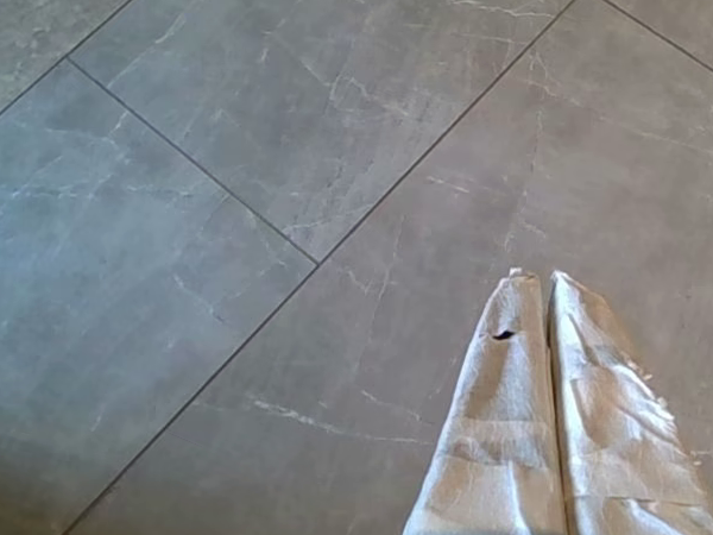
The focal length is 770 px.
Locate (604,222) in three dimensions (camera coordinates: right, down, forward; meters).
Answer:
(0.241, -0.044, 0.731)

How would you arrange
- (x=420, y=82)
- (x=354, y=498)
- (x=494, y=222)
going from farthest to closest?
(x=420, y=82), (x=494, y=222), (x=354, y=498)

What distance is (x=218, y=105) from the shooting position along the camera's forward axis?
846mm

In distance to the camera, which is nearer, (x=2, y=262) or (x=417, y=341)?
(x=417, y=341)

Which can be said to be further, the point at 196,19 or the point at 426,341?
the point at 196,19

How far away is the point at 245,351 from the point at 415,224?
20.2 centimetres

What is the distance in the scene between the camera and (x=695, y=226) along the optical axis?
714 millimetres

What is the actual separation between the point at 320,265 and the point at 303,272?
0.68 inches

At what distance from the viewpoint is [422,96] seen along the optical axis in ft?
2.67

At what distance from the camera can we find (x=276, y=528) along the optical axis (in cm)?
66.6

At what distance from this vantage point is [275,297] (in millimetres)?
750

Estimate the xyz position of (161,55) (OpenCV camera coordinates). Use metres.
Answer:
(-0.203, -0.223, 0.881)

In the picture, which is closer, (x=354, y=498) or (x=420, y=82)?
(x=354, y=498)

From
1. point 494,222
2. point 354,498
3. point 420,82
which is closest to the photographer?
point 354,498

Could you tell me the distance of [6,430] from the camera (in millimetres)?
741

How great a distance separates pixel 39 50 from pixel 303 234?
1.221 feet

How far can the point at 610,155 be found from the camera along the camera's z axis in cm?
75.7

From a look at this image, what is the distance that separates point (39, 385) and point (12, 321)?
0.07m

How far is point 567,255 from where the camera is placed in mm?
724

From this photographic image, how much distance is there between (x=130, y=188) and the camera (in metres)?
0.82

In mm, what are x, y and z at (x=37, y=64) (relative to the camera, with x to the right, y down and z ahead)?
(-334, -213, 899)

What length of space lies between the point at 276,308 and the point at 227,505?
0.18 meters

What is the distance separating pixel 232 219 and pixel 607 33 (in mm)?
437
